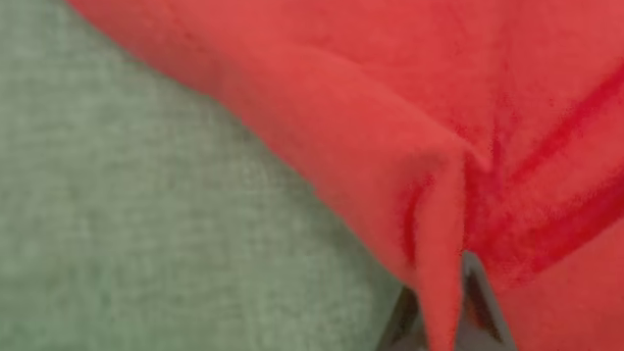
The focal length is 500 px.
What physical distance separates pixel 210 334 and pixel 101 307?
0.66 inches

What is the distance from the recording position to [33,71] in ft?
0.311

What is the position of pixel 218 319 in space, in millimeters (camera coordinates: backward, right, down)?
(-87, -16, 25)

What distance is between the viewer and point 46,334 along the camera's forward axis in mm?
83

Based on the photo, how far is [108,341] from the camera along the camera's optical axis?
0.084 metres

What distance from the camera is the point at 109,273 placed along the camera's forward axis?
8.7cm

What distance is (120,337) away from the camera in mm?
85

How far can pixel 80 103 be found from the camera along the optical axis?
0.095 m

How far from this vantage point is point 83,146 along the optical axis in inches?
3.65

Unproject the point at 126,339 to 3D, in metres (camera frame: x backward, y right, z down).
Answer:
(-0.085, -0.029, 0.026)

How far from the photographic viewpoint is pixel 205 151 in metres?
0.095

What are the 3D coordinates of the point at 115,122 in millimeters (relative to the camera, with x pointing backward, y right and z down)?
(-95, -32, -8)

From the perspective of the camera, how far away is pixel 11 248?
0.279ft
